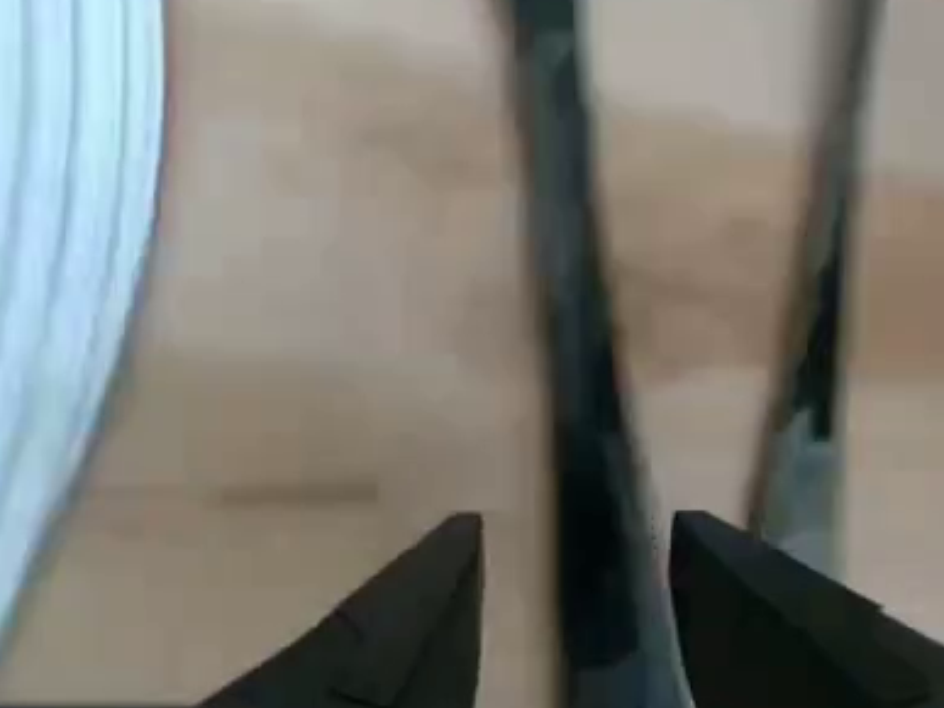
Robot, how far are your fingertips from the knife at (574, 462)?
My estimate: 0.8 in.
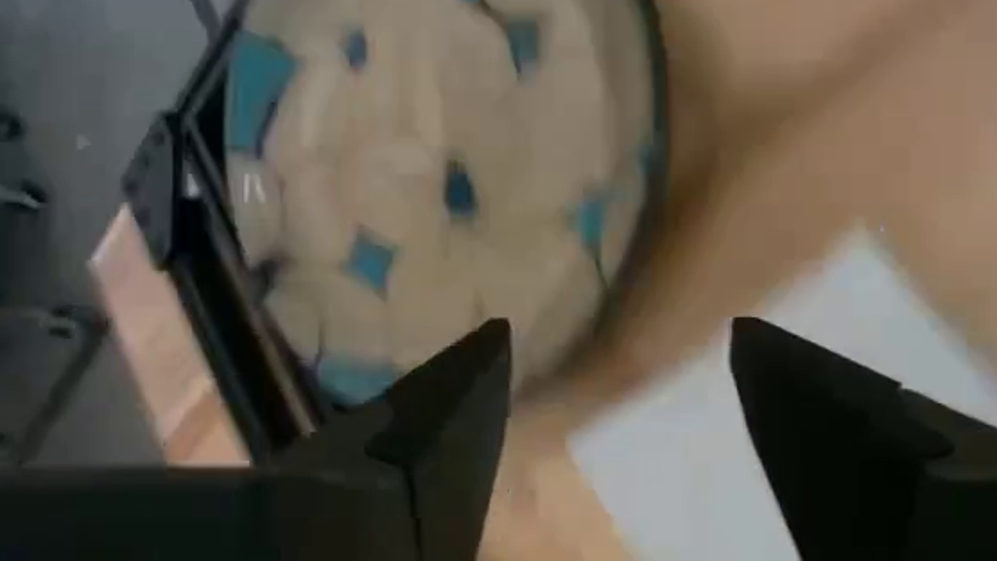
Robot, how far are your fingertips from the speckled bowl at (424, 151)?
My estimate: 6.3 in.
